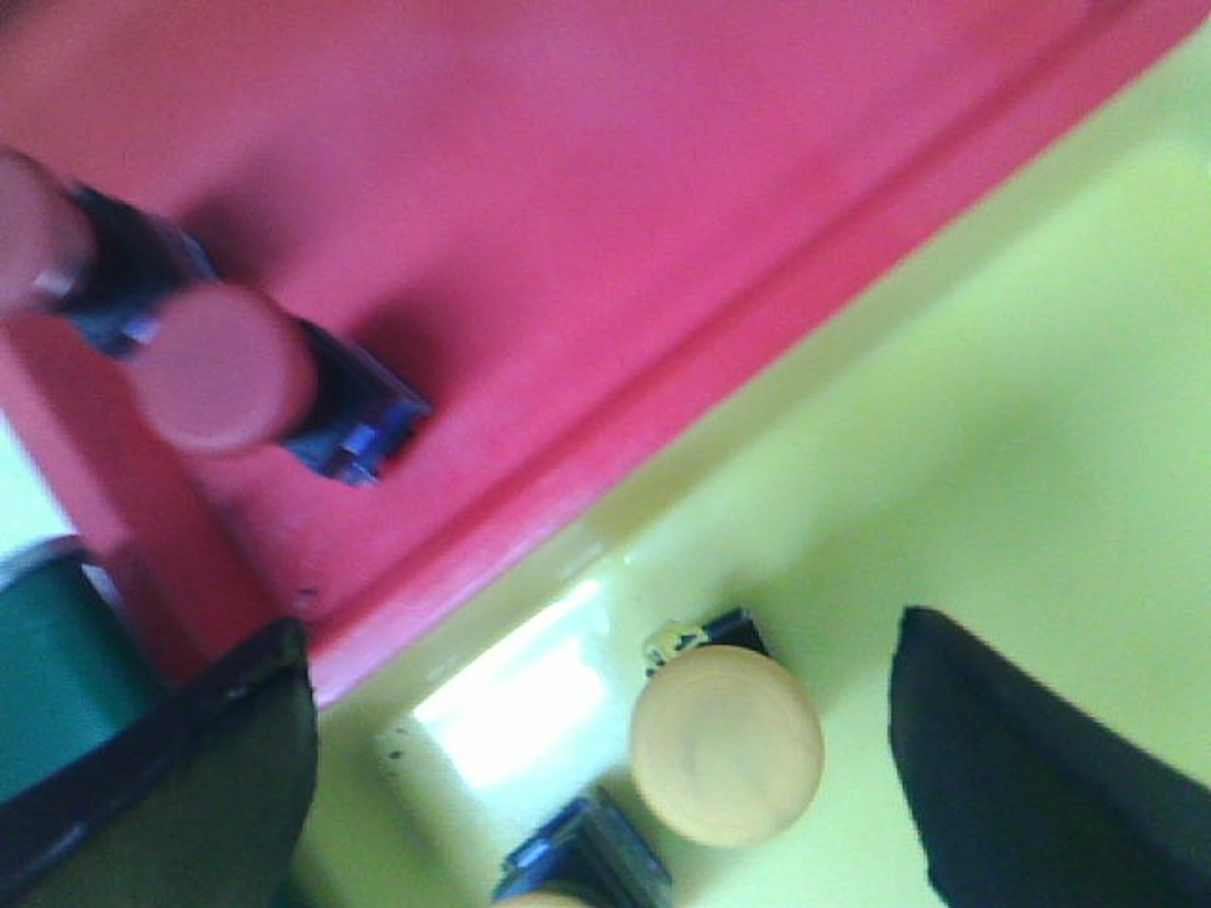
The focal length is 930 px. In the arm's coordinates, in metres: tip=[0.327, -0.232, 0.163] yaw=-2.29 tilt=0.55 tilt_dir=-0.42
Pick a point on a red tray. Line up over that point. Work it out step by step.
Red tray: pixel (568, 209)
Where the gripper would land: (684, 648)
Gap right in the picture ≈ -0.037 m
Gap up in the picture ≈ 0.122 m
Picture right, in the arm's axes = (cos(yaw), sin(yaw)) = (cos(-2.29), sin(-2.29)) = (-0.659, -0.752)
Picture up, in the arm's axes = (-sin(yaw), cos(yaw)) = (0.752, -0.659)
Move = gap right * picture right + gap up * picture up = -0.037 * (-0.659, -0.752) + 0.122 * (0.752, -0.659) = (0.116, -0.053) m
New position = tip + move = (0.327, -0.232) + (0.116, -0.053) = (0.443, -0.285) m
Distance to move = sqrt(0.116^2 + (-0.053)^2) = 0.128 m
Lined up before the move (within 0.02 m)? 0.128 >= 0.02, so no
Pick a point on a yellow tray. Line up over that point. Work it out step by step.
Yellow tray: pixel (1022, 396)
Where the gripper would land: (684, 648)
Gap right in the picture ≈ 0.085 m
Gap up in the picture ≈ 0.061 m
Picture right, in the arm's axes = (cos(yaw), sin(yaw)) = (cos(-2.29), sin(-2.29)) = (-0.659, -0.752)
Picture up, in the arm's axes = (-sin(yaw), cos(yaw)) = (0.752, -0.659)
Move = gap right * picture right + gap up * picture up = 0.085 * (-0.659, -0.752) + 0.061 * (0.752, -0.659) = (-0.010, -0.104) m
New position = tip + move = (0.327, -0.232) + (-0.010, -0.104) = (0.317, -0.336) m
Distance to move = sqrt((-0.010)^2 + (-0.104)^2) = 0.104 m
Lined up before the move (within 0.02 m)? 0.104 >= 0.02, so no
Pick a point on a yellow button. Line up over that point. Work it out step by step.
Yellow button: pixel (727, 742)
Where the gripper would land: (684, 648)
Gap right in the picture ≈ 0.008 m
Gap up in the picture ≈ -0.018 m
Picture right, in the arm's axes = (cos(yaw), sin(yaw)) = (cos(-2.29), sin(-2.29)) = (-0.659, -0.752)
Picture up, in the arm's axes = (-sin(yaw), cos(yaw)) = (0.752, -0.659)
Move = gap right * picture right + gap up * picture up = 0.008 * (-0.659, -0.752) + (-0.018) * (0.752, -0.659) = (-0.019, 0.006) m
New position = tip + move = (0.327, -0.232) + (-0.019, 0.006) = (0.308, -0.226) m
Distance to move = sqrt((-0.019)^2 + 0.006^2) = 0.01992 m
Lined up before the move (within 0.02 m)? 0.01992 < 0.02, so yes
